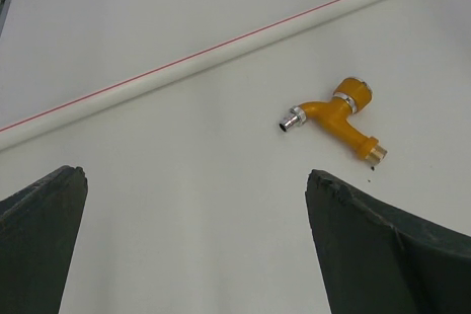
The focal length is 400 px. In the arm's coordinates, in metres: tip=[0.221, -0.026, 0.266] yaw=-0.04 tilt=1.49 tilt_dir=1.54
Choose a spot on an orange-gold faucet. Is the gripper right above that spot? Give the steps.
Orange-gold faucet: at (351, 94)
Where the gripper would land: (211, 311)
Gap right in the picture ≈ 0.162 m
Gap up in the picture ≈ 0.217 m
Picture right, in the arm's axes = (cos(yaw), sin(yaw)) = (cos(-0.04), sin(-0.04)) = (0.999, -0.040)
Picture up, in the arm's axes = (-sin(yaw), cos(yaw)) = (0.040, 0.999)
Move = gap right * picture right + gap up * picture up = 0.162 * (0.999, -0.040) + 0.217 * (0.040, 0.999) = (0.171, 0.210) m
Target = tip + move = (0.221, -0.026) + (0.171, 0.210) = (0.392, 0.184) m
Length of the move = sqrt(0.171^2 + 0.210^2) = 0.271 m
Lined up (within 0.02 m)? 0.271 >= 0.02, so no
